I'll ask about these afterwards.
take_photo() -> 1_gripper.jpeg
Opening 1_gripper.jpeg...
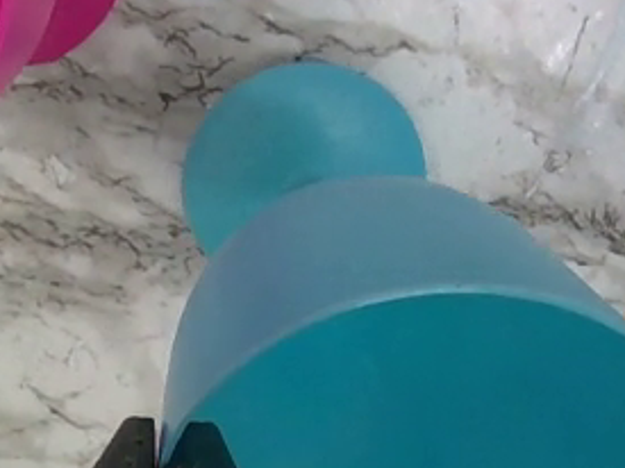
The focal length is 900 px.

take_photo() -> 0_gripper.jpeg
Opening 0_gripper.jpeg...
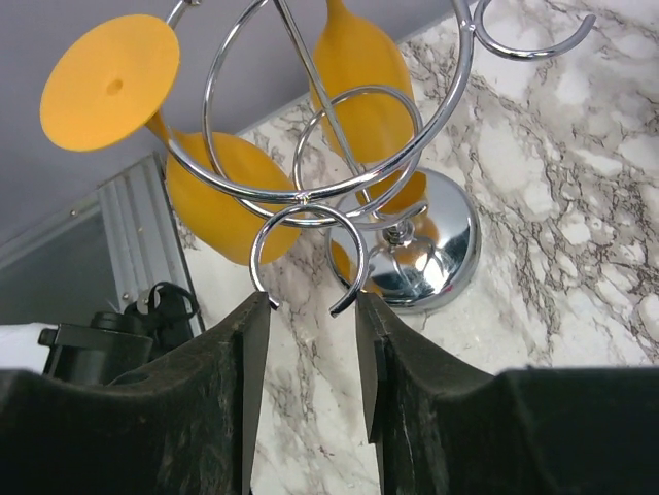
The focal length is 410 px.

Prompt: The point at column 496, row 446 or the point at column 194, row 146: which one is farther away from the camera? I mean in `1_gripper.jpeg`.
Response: Between the point at column 194, row 146 and the point at column 496, row 446, the one that lies farther from the camera is the point at column 194, row 146.

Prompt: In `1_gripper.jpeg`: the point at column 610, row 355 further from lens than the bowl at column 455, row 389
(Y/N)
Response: N.

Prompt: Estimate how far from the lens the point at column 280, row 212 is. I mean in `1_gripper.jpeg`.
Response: The camera sees the point at column 280, row 212 at a depth of 168 millimeters.

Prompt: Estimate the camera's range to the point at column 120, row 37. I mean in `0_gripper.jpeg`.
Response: Measured from the camera, the point at column 120, row 37 is 188 millimeters away.

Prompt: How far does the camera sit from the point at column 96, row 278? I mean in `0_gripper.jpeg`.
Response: In camera coordinates, the point at column 96, row 278 has a depth of 490 millimeters.

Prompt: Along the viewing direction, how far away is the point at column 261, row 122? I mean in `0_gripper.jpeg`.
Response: From where the picture was taken, the point at column 261, row 122 is about 511 millimeters away.

